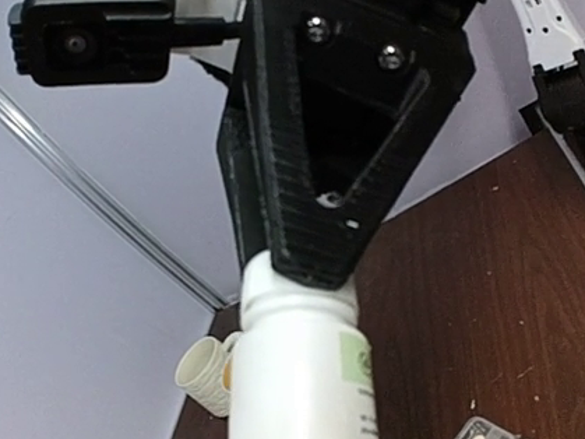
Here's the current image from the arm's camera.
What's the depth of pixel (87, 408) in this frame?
66.1 cm

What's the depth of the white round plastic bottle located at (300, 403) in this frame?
7.7 cm

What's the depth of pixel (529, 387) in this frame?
36.4 cm

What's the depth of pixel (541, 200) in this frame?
51.1 cm

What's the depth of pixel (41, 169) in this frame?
81.8 cm

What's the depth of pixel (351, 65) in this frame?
12.1 cm

